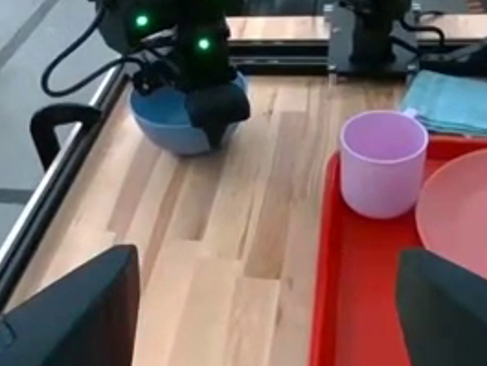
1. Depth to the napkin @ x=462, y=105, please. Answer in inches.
The depth is 30.5 in.
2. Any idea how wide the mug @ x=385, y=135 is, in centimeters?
I'd estimate 8.2 cm.
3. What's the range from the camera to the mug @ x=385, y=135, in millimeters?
The camera is 640 mm from the mug @ x=385, y=135.
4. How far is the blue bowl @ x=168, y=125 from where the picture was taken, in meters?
I'd estimate 0.699 m.
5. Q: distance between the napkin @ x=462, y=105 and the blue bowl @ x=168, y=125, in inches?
Close to 15.2 in.
